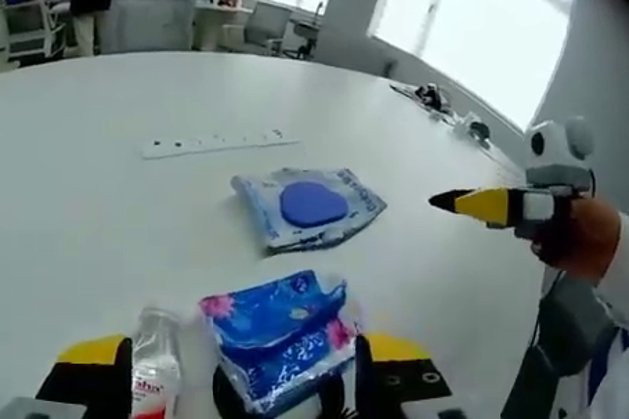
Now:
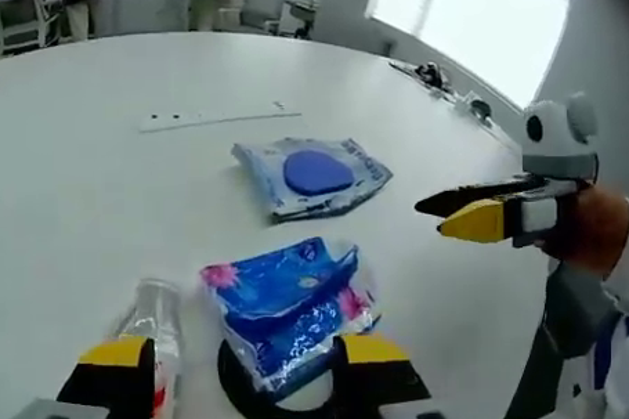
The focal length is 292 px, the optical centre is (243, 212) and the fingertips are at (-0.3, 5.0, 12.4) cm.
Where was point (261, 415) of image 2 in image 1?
out of view
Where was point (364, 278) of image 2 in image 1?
[352, 310]
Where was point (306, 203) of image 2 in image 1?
[300, 236]
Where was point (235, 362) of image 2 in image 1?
[228, 387]
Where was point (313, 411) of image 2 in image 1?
out of view
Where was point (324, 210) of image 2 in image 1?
[316, 243]
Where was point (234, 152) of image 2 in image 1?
[233, 184]
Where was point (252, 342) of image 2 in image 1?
[244, 368]
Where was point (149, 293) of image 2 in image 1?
[151, 322]
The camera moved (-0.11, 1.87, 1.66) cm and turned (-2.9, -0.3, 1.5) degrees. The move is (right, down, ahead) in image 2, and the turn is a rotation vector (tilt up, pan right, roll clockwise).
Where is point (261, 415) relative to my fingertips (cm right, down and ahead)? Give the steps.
In image 1: out of view, so can't triangulate
Depth ≈ 17.0 cm
Right of the camera ≈ 1.3 cm
Down from the camera ≈ 14.4 cm
Offset = (right, down, depth) - fingertips = (1.3, 14.4, 17.0) - (-0.3, 5.0, 12.4) = (1.6, 9.4, 4.6) cm
Between the fingers? no
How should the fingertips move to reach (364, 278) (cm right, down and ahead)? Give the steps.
In image 1: (352, 310)
Lens distortion: too large to triangulate
Depth ≈ 24.7 cm
Right of the camera ≈ 11.1 cm
Down from the camera ≈ 6.1 cm
Offset = (right, down, depth) - fingertips = (11.1, 6.1, 24.7) - (-0.3, 5.0, 12.4) = (11.4, 1.1, 12.3) cm
Between the fingers? no
